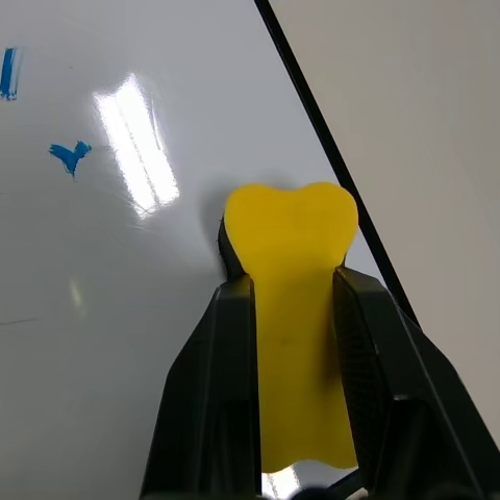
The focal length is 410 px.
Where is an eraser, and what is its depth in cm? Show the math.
Location: (292, 271)
Edges: (290, 189), (298, 460)
Size in the image = sqrt((298 - 290)^2 + (460 - 189)^2) = 271 px
Physical size ≈ 6.3 cm
Distance = focal length * physical size / size in the image = 410 * 6.3 / 271 = 9.5 cm
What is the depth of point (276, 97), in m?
0.120
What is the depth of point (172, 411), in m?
0.062
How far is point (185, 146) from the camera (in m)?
0.113
